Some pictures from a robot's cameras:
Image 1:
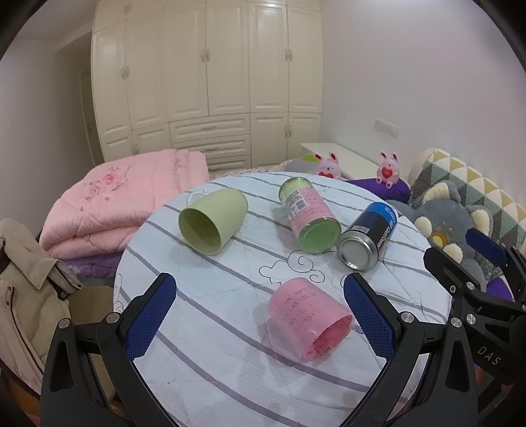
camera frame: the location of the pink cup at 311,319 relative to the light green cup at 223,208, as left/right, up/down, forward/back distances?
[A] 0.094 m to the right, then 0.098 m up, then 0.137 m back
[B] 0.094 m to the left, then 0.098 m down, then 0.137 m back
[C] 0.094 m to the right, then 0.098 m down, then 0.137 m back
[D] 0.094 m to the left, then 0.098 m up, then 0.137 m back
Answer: C
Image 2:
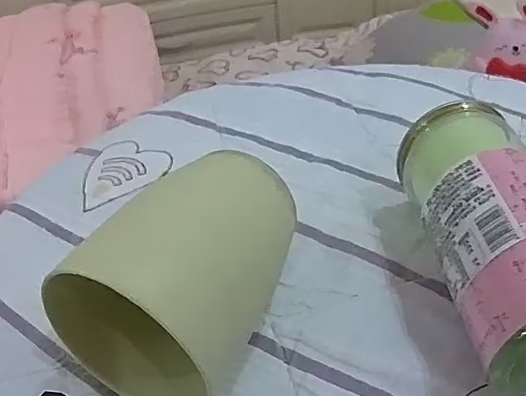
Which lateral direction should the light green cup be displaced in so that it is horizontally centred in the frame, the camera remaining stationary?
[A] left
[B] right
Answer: B
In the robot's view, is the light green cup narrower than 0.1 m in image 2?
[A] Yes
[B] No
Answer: A
